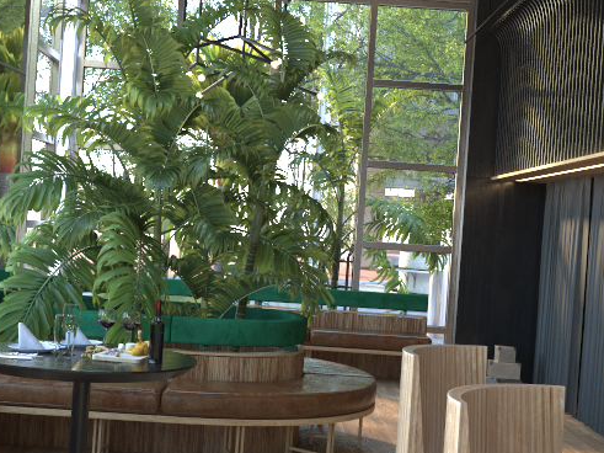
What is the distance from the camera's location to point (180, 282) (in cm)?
1079

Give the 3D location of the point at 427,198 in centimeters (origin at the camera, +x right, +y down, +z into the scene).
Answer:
(126, -28, 1104)

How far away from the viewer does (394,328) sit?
1086cm

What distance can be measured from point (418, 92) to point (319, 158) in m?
1.20

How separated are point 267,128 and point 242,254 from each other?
106cm

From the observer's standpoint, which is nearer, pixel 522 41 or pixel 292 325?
pixel 292 325

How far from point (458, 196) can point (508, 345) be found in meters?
1.56

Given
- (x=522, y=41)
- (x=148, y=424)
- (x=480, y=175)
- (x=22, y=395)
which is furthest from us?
(x=480, y=175)

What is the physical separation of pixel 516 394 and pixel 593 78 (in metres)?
5.57

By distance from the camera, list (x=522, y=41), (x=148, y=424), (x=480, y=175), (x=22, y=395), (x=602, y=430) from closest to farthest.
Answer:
(x=22, y=395) < (x=148, y=424) < (x=602, y=430) < (x=522, y=41) < (x=480, y=175)

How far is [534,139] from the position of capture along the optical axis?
9.21 metres

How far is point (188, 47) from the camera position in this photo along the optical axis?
25.6ft

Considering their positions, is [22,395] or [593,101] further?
[593,101]

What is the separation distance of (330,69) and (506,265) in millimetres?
2629

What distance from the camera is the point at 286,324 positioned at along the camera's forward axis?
686 cm

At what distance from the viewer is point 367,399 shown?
6.82 meters

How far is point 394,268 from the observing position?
11039 mm

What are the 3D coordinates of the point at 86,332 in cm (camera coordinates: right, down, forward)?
(-131, 65, 661)

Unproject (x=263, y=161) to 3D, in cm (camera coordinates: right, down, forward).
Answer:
(-26, -43, 726)

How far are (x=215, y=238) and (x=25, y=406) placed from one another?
1.50 m

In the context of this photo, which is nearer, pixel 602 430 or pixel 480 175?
pixel 602 430

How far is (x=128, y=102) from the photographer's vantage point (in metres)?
7.32

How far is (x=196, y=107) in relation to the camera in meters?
7.02
